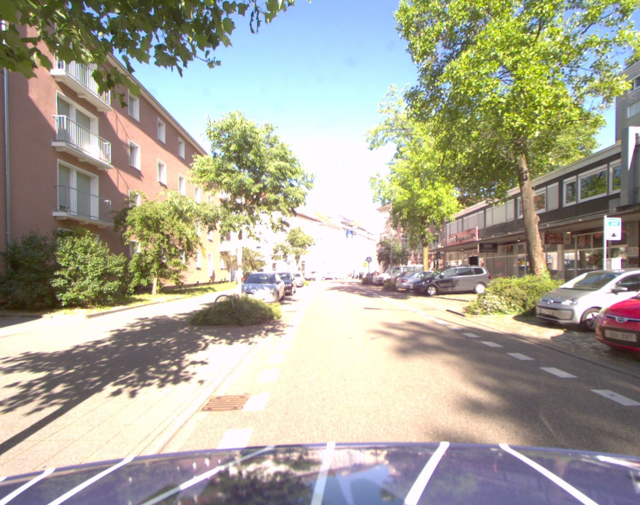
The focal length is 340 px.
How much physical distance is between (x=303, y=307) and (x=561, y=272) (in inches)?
614

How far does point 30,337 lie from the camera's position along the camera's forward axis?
862 centimetres

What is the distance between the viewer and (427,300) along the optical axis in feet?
57.5

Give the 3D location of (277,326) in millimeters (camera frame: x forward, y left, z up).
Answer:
(10288, 1305, -2303)

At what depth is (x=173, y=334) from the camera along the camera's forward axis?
8.84 meters

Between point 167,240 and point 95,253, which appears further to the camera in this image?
point 167,240

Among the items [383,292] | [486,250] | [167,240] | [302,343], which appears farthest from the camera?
[486,250]

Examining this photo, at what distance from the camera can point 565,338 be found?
7.75 metres

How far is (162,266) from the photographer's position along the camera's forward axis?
1843cm

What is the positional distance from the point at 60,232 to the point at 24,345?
8101 mm

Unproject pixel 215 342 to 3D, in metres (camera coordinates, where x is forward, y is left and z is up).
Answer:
(7.89, 2.44, -2.14)

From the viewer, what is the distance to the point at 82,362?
244 inches

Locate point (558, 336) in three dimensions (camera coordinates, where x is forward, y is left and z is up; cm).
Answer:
(787, -584, -207)

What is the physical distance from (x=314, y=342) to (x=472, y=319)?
18.8 ft

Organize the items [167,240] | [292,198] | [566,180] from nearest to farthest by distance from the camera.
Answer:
[292,198] → [167,240] → [566,180]

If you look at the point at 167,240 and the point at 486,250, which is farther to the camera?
the point at 486,250

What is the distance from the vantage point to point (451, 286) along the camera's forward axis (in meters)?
19.2

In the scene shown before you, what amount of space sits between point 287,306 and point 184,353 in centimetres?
872

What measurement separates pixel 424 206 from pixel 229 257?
67.0ft

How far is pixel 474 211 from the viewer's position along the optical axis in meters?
31.1

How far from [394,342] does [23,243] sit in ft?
42.2

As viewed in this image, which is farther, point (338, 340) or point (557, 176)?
point (557, 176)

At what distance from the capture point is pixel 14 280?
35.2 ft
